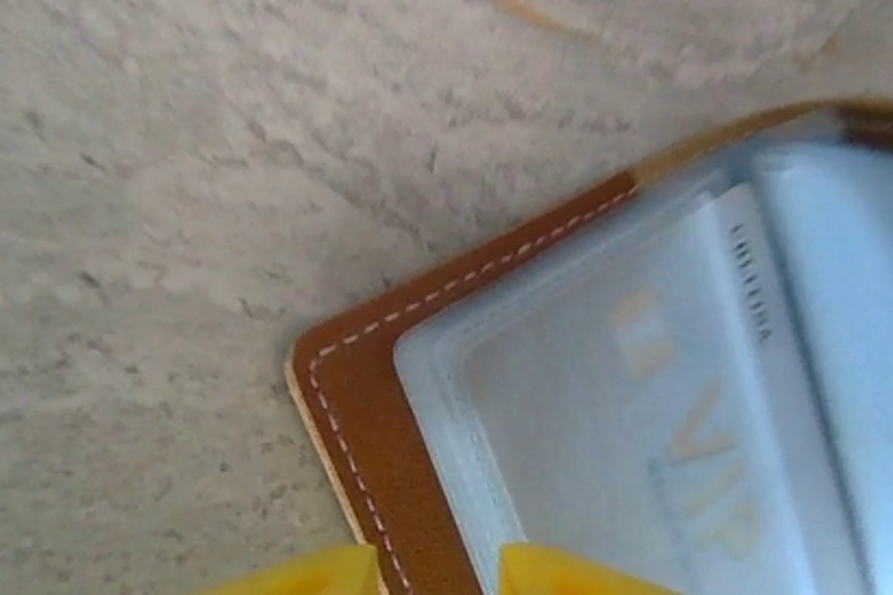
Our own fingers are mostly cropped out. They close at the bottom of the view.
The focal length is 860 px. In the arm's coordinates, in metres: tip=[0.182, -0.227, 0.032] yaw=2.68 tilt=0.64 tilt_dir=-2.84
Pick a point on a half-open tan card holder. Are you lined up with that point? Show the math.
Half-open tan card holder: at (418, 513)
Where the gripper would land if lowered vertically: (374, 543)
Offset right in the image: about 0.006 m
Offset up in the image: about 0.003 m
Image right, in the arm's axes = (cos(yaw), sin(yaw)) = (cos(2.68), sin(2.68)) = (-0.895, 0.445)
Image up, in the arm's axes = (-sin(yaw), cos(yaw)) = (-0.445, -0.895)
Move = offset right * image right + offset up * image up = 0.006 * (-0.895, 0.445) + 0.003 * (-0.445, -0.895) = (-0.007, 0.000) m
New position = tip + move = (0.182, -0.227) + (-0.007, 0.000) = (0.175, -0.227) m
Distance to move = sqrt((-0.007)^2 + 0.000^2) = 0.007 m
Lined up (within 0.02 m)? 0.007 < 0.02, so yes
